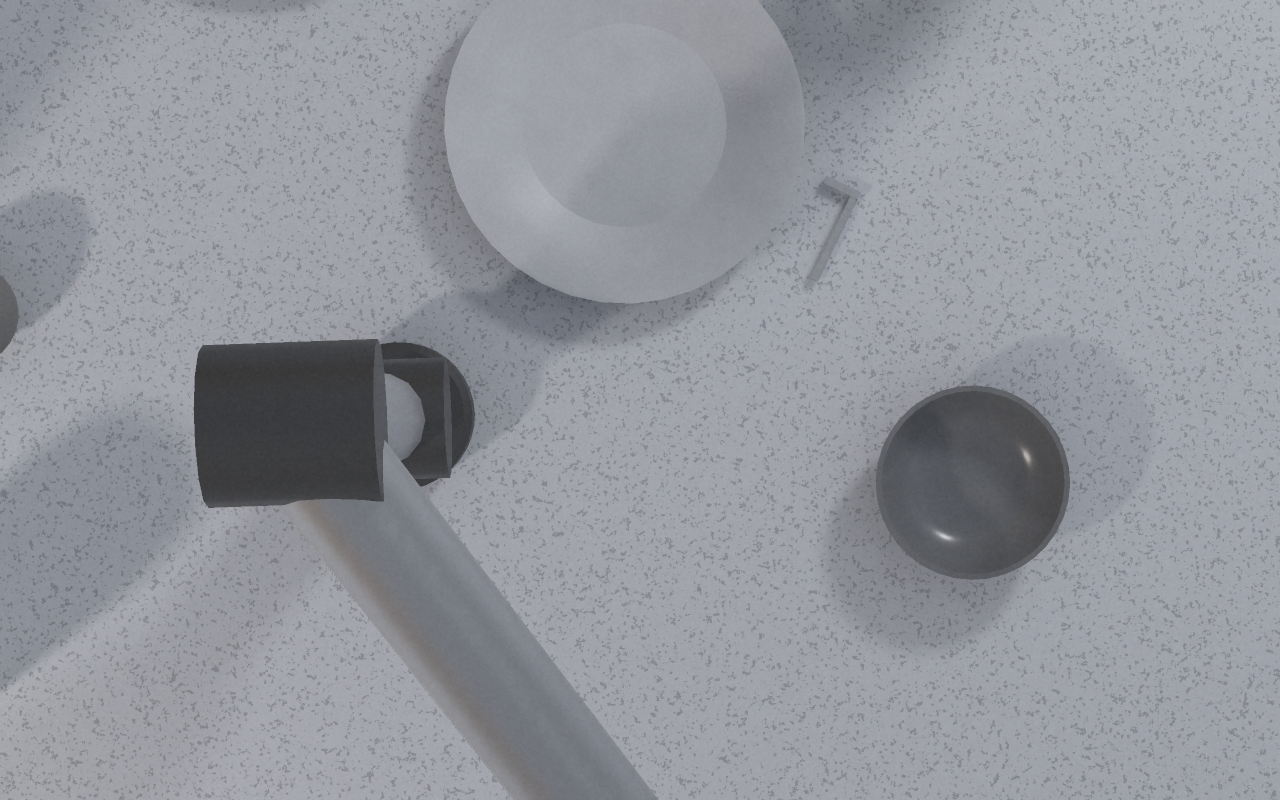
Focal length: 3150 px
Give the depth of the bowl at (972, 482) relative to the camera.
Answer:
approximately 5.7 feet
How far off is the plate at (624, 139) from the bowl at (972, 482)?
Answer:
approximately 0.9 feet
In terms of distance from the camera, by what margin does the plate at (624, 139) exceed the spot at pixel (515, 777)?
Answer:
approximately 1.5 feet
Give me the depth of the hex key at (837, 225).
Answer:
approximately 5.7 feet
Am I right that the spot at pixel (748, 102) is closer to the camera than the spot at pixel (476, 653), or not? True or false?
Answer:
false
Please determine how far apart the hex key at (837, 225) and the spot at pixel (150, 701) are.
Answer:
approximately 1.5 feet
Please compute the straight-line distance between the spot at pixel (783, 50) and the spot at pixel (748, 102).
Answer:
approximately 0.1 feet
